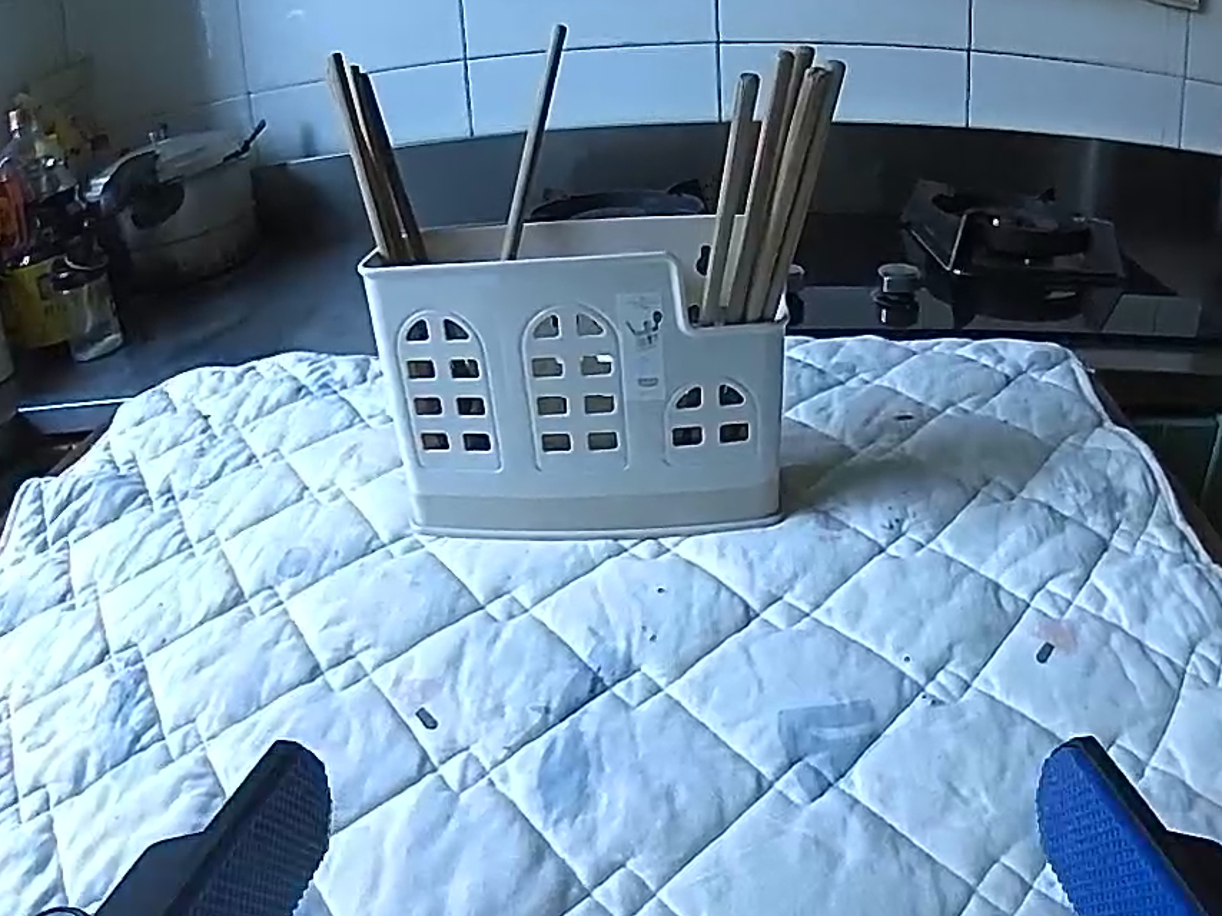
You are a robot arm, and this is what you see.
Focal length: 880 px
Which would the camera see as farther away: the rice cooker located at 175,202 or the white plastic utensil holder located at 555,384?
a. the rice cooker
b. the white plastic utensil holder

a.

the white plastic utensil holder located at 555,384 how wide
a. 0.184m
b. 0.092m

a.

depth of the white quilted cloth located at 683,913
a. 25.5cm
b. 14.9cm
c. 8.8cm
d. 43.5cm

a.

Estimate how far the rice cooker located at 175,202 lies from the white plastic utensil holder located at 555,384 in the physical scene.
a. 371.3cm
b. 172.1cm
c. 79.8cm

c.

